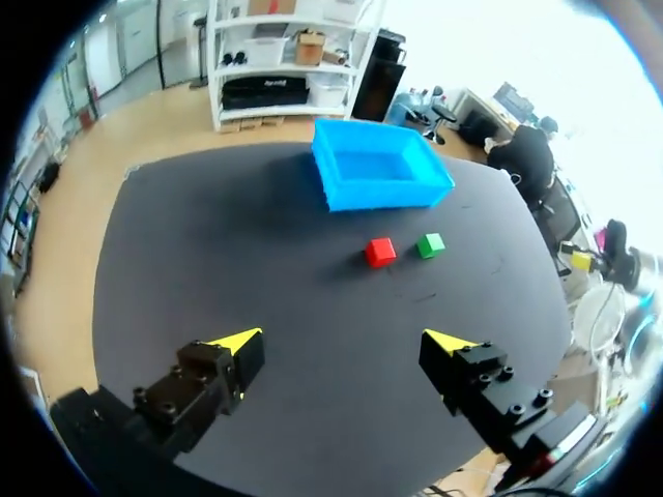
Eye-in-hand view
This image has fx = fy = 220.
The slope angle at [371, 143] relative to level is 84°.
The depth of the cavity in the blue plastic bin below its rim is 7 centimeters.
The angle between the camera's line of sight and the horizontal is 60°.
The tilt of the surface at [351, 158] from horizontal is 3°.
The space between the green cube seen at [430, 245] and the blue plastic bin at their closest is 6 centimeters.
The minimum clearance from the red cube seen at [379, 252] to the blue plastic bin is 6 centimeters.
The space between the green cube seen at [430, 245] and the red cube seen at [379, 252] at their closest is 6 centimeters.
